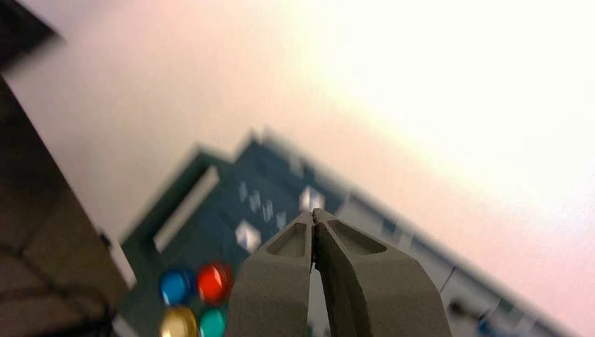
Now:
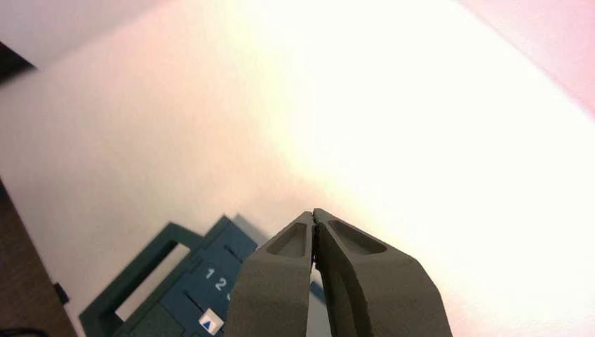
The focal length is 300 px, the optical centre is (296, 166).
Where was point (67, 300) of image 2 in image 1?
[112, 245]
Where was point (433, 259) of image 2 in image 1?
[484, 174]
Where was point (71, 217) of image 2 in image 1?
[108, 170]
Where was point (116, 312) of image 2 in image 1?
[155, 239]
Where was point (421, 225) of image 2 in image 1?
[466, 140]
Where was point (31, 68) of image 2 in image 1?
[61, 41]
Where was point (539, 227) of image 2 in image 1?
out of view
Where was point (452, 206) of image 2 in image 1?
[499, 118]
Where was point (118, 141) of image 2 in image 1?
[145, 96]
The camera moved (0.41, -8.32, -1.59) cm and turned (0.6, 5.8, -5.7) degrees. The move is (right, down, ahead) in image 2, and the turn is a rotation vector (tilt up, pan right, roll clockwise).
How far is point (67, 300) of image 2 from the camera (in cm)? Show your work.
Same point in image 1: (112, 245)
Lens distortion: small
Without the rotation = (112, 245) rotated by (-0.6, -5.8, 5.7) degrees = (59, 233)
Disparity in y = 233 - 300 = -67 px
Pixels from centre = 233 - 166 = 67 px
Depth = (focal length × move down - pixels from centre × move ahead) / disparity = (300 × (-8.32) - 67 × (-1.59)) / (-67) = (-2496 - (-106.53)) / (-67) = -2389.47 / (-67) = 35.7 cm
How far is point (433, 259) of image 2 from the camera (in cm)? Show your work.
Same point in image 1: (484, 174)
Lens distortion: small
Without the rotation = (484, 174) rotated by (-0.6, -5.8, 5.7) degrees = (443, 193)
Disparity in y = 193 - 259 = -66 px
Pixels from centre = 193 - 166 = 27 px
Depth = (focal length × move down - pixels from centre × move ahead) / disparity = (300 × (-8.32) - 27 × (-1.59)) / (-66) = (-2496 - (-42.93)) / (-66) = -2453.07 / (-66) = 37.2 cm
